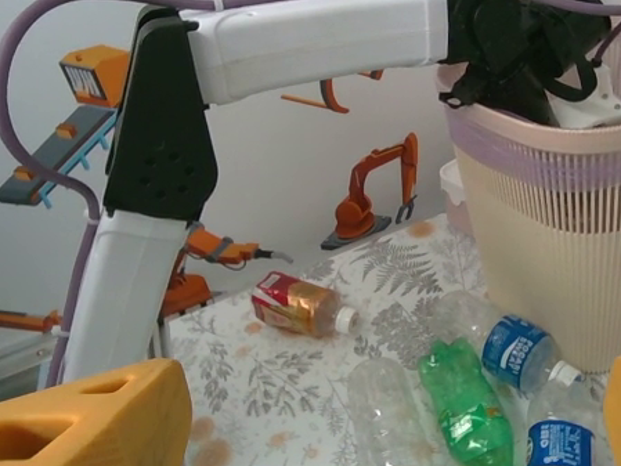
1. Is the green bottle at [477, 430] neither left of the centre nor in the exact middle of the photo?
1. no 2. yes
2
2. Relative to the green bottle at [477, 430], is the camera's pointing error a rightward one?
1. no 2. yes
1
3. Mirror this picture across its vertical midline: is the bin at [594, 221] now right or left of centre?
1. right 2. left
2
